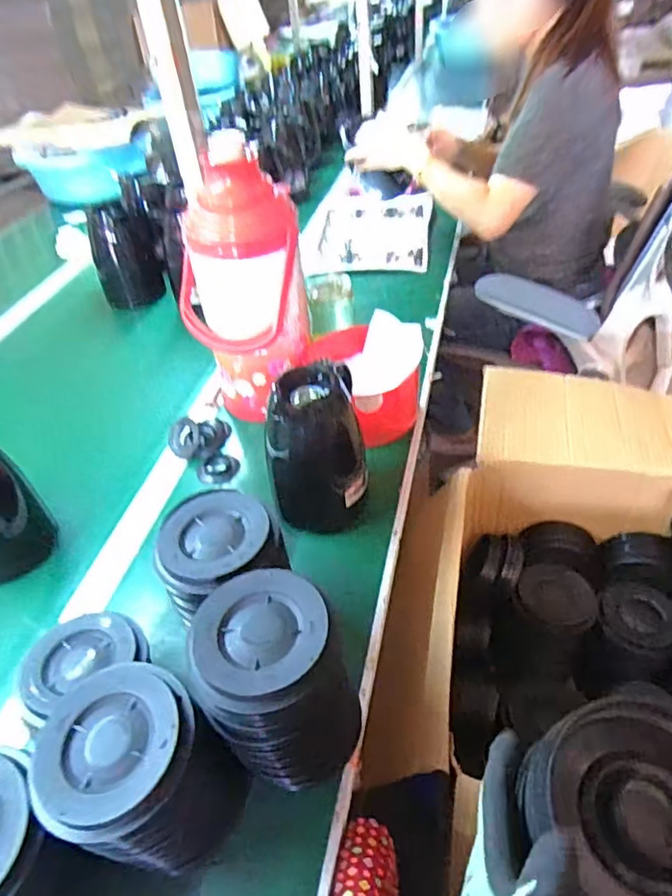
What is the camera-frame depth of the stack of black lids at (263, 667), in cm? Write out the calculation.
Opposite edges: (285, 569), (286, 790)
Real span across the view ≈ 19.9 cm
Span in the image = √((286 - 285)² + (790 - 569)²) = 221 px
Focal length ≈ 590 px
Distance = focal length × real span / span in the image = 590 × 19.9 / 221 = 53.1 cm
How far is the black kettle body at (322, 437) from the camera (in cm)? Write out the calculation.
Opposite edges: (300, 365), (333, 535)
Real span across the view ≈ 21.9 cm
Span in the image = √((333 - 300)² + (535 - 365)²) = 173 px
Distance = focal length × real span / span in the image = 590 × 21.9 / 173 = 74.7 cm
